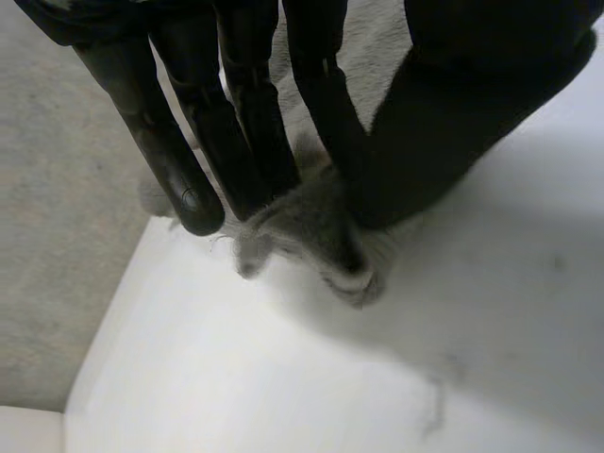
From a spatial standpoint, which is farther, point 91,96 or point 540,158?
point 91,96

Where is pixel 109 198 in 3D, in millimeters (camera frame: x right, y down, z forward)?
(-301, -48, 572)

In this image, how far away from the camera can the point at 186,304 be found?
0.307m

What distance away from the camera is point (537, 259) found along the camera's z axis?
0.104 metres

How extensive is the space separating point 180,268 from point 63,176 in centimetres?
31.3

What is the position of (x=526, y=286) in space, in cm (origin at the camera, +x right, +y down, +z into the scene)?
(6.3, 1.6, 10.4)

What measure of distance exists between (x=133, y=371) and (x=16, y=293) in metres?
0.298

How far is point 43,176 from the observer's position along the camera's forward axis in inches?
20.64

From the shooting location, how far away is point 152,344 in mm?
334

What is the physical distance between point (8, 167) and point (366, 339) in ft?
1.881

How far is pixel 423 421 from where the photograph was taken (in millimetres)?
111

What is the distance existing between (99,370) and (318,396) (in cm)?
42.1

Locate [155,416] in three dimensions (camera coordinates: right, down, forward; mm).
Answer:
(-108, 137, 268)

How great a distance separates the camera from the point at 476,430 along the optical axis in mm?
99

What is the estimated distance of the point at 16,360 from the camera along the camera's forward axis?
522mm

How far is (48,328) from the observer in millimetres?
540

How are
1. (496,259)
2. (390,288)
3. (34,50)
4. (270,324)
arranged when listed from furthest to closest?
(34,50), (270,324), (390,288), (496,259)

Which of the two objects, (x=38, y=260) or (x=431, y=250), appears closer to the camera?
(x=431, y=250)

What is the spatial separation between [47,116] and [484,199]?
600 mm

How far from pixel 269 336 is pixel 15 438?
18.14 inches

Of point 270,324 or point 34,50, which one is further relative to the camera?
point 34,50

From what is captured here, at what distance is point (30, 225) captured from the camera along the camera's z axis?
1.706 feet

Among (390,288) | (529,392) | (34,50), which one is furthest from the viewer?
(34,50)
